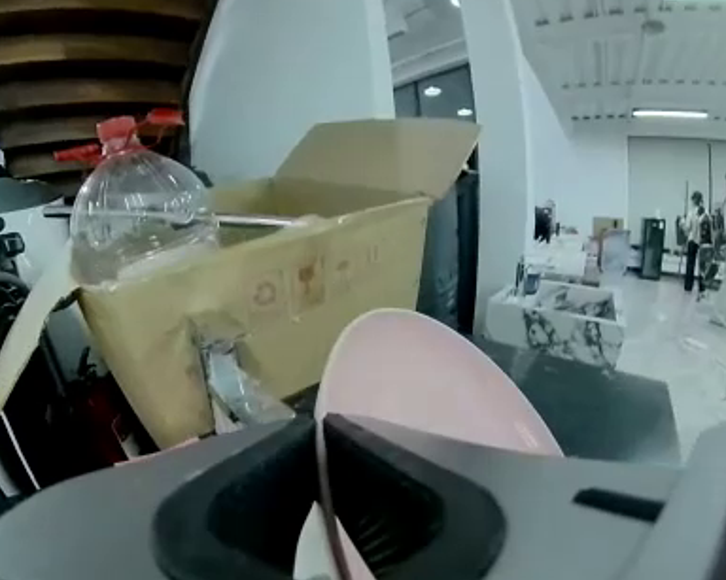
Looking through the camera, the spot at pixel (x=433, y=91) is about 4926 mm away.
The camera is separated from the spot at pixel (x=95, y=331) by 234 mm.
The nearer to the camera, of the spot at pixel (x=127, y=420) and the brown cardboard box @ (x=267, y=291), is the brown cardboard box @ (x=267, y=291).
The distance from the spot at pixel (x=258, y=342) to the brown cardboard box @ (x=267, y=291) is 71 mm.
